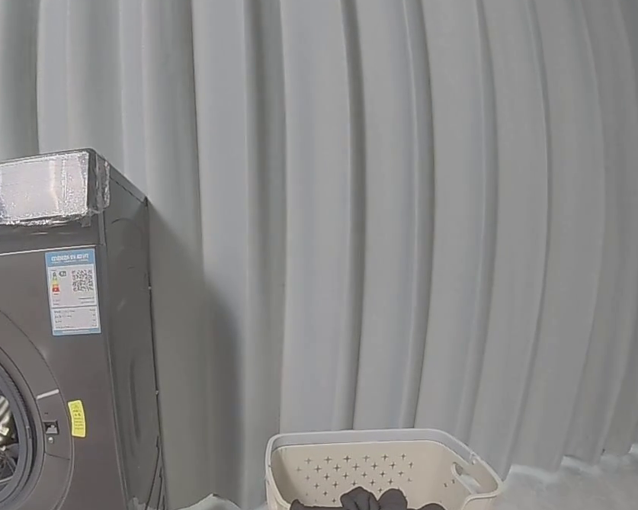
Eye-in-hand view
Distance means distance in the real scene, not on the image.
distance from the spot at (177,129) to the spot at (206,88) is roughly 14 cm
Seen from the camera, the spot at (150,180) lies at a depth of 85 cm.
From where the picture was taken, the spot at (173,490) is about 85 cm away.
